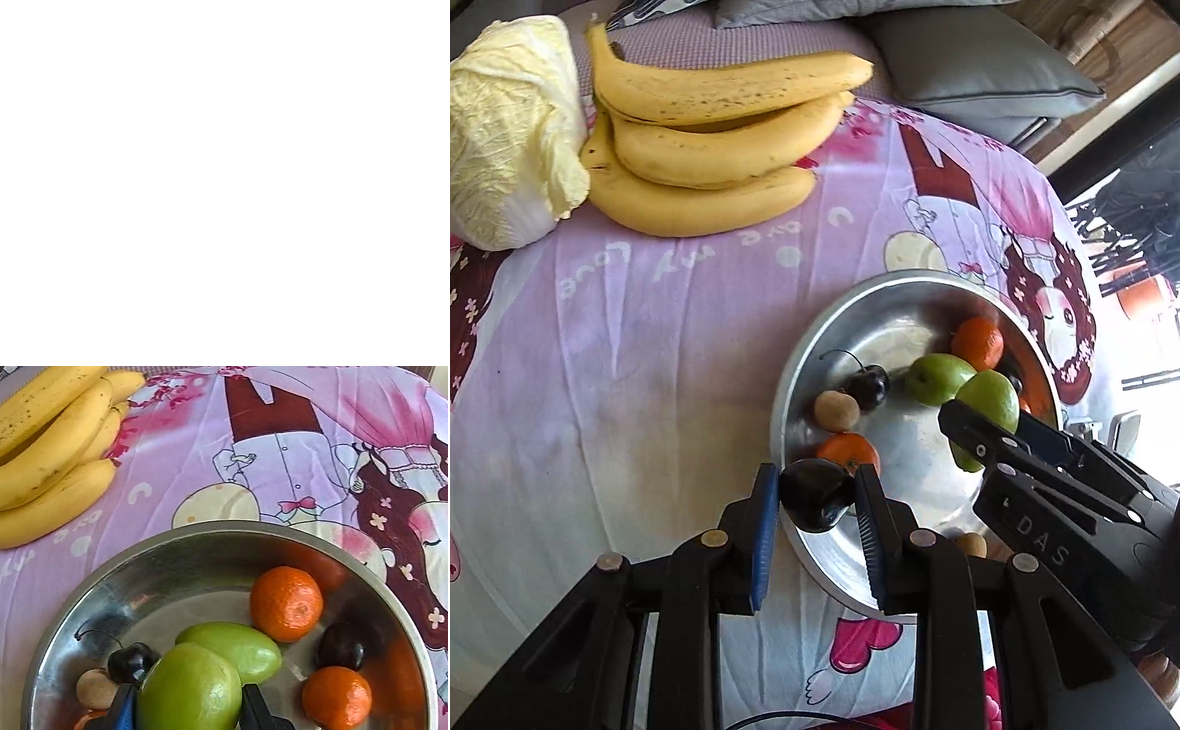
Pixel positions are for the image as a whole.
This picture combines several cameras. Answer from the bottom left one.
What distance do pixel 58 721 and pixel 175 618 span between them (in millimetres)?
99

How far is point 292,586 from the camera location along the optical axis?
0.156m

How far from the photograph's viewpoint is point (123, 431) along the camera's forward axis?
0.925 feet

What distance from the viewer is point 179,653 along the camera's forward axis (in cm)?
10.5

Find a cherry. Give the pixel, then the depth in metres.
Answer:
[131,661], 0.155 metres

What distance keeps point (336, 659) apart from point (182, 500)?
5.83 inches

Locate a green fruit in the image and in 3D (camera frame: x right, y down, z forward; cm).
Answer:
(190, 717), at (-1.0, 5.5, 8.9)

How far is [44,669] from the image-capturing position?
0.147m

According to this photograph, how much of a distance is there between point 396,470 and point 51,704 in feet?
0.996

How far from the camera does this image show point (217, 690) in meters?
0.095

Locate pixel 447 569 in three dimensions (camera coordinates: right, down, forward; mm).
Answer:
(161, 6, 180)

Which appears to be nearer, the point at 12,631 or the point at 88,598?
the point at 88,598

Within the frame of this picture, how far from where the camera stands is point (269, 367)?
314 mm

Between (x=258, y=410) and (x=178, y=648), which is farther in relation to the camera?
(x=258, y=410)

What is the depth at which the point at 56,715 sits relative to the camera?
0.144m

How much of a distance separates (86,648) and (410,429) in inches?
13.11

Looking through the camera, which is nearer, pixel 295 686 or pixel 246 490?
pixel 295 686

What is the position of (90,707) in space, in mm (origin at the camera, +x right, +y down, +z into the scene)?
(-74, 88, 145)

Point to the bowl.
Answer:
[58, 618]

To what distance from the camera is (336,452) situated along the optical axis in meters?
0.240
